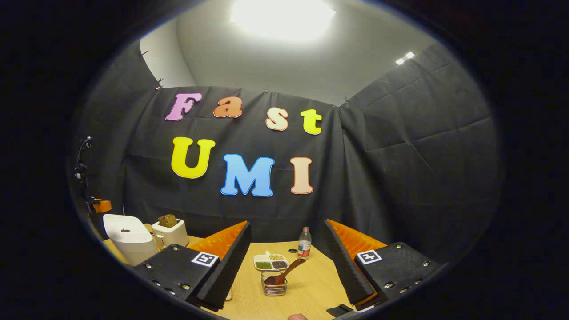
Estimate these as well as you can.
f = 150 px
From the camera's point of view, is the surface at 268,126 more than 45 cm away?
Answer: Yes
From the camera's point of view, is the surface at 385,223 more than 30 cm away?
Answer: Yes
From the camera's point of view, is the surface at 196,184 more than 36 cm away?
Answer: Yes
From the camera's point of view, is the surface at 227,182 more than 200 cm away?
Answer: No
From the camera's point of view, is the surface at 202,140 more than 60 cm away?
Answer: Yes
